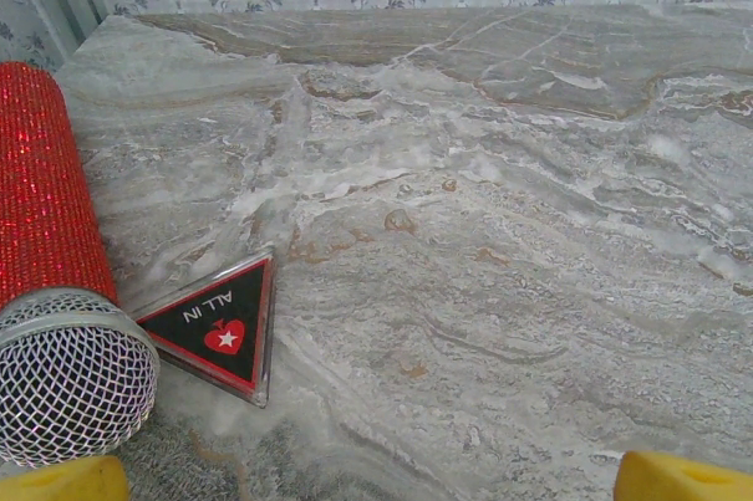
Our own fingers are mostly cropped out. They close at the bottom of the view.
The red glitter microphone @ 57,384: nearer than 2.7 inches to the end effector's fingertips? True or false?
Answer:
false
